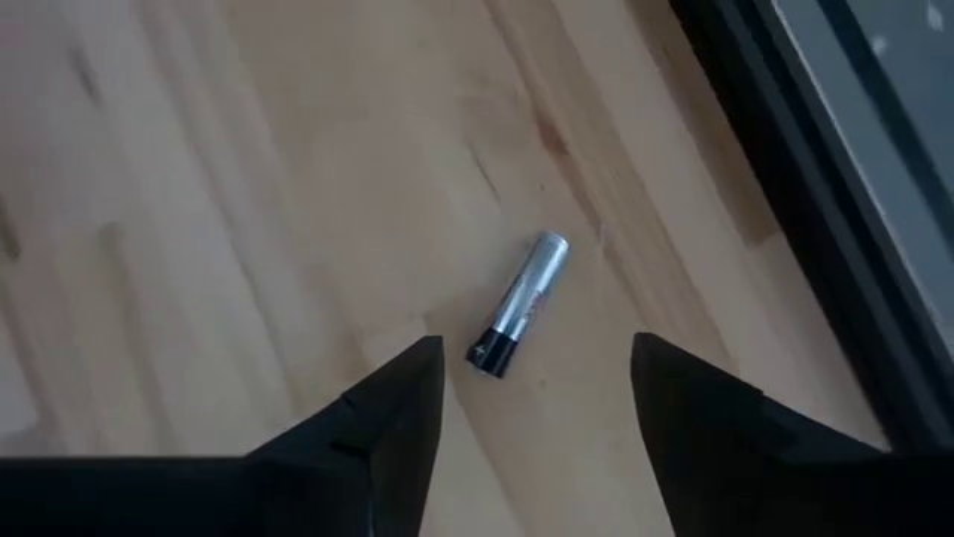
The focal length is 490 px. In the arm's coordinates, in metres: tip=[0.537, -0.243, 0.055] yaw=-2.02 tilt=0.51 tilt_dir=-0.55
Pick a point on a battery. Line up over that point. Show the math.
Battery: at (520, 303)
Where the gripper would land: (506, 351)
Error right in the picture ≈ 0.005 m
Error up in the picture ≈ 0.016 m
Picture right, in the arm's axes = (cos(yaw), sin(yaw)) = (cos(-2.02), sin(-2.02)) = (-0.434, -0.901)
Picture up, in the arm's axes = (-sin(yaw), cos(yaw)) = (0.901, -0.434)
Move = error right * picture right + error up * picture up = 0.005 * (-0.434, -0.901) + 0.016 * (0.901, -0.434) = (0.012, -0.011) m
New position = tip + move = (0.537, -0.243) + (0.012, -0.011) = (0.549, -0.254) m
Length of the move = sqrt(0.012^2 + (-0.011)^2) = 0.016 m
Lined up before moving (within 0.02 m)? 0.016 < 0.02, so yes
